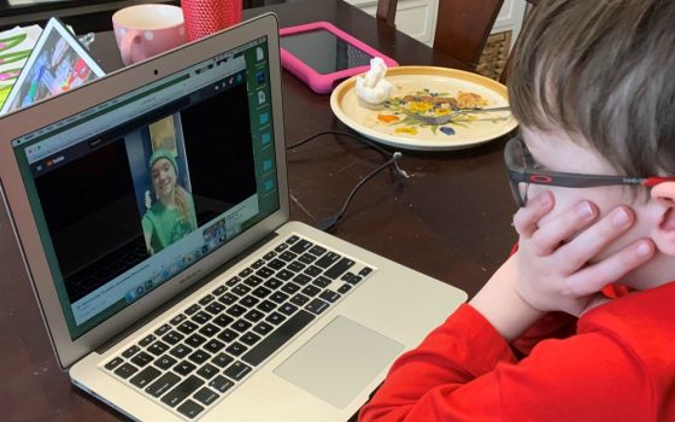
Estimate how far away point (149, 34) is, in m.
1.307
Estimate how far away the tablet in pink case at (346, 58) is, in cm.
152.4
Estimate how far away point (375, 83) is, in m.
1.328
